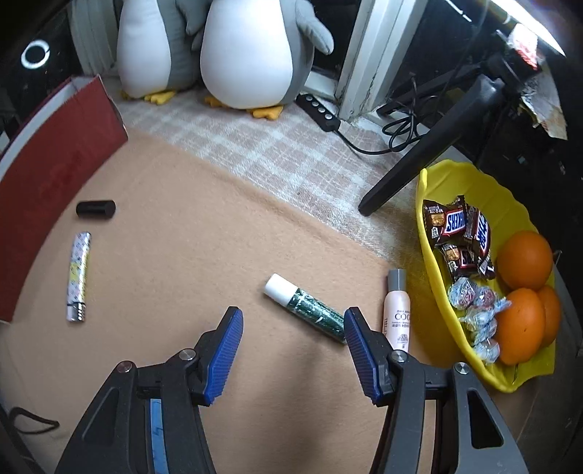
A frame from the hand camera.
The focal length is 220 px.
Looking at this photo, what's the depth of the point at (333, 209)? 18.6 cm.
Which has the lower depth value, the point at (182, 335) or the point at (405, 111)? The point at (182, 335).
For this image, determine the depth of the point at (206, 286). 15.2 cm.
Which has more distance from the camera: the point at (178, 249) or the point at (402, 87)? The point at (402, 87).
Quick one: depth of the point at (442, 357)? 14.9 cm.
